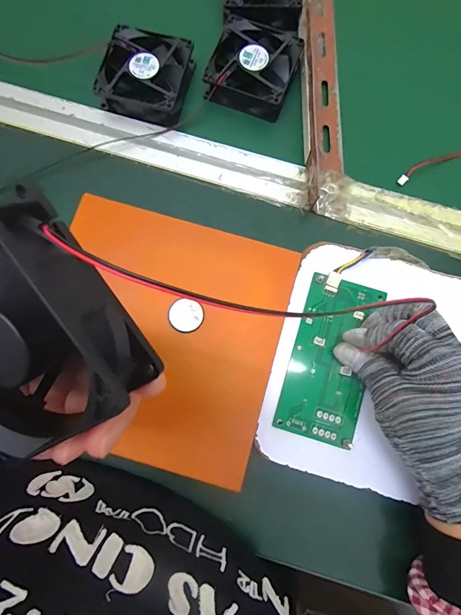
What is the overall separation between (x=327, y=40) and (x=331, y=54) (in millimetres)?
18

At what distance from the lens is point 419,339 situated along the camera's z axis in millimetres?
235

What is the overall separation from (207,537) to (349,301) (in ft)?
0.709

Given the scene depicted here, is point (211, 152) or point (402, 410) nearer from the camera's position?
point (402, 410)

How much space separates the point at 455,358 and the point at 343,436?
10.6cm

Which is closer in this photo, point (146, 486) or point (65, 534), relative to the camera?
point (65, 534)

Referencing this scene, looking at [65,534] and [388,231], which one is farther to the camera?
[388,231]

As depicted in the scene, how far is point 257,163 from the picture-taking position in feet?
1.123

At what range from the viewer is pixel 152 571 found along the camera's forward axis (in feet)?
0.690

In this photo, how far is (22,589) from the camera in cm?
17.8

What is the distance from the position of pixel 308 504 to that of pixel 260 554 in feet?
0.228

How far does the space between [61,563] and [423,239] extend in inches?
14.76

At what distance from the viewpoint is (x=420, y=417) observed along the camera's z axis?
8.90 inches

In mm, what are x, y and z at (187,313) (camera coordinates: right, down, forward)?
(-36, 5, 289)

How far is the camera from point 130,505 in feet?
0.836

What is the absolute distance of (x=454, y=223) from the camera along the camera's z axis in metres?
0.335

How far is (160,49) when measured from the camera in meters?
0.351

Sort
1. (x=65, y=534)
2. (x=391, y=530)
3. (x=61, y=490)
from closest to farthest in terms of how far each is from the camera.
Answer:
(x=65, y=534)
(x=61, y=490)
(x=391, y=530)

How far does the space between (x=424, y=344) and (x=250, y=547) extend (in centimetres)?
20.5

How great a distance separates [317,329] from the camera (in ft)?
0.968

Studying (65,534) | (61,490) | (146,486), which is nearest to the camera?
(65,534)

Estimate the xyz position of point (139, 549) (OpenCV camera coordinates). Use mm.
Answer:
(-58, 153, 218)

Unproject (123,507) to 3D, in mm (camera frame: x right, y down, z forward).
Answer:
(-78, 146, 252)
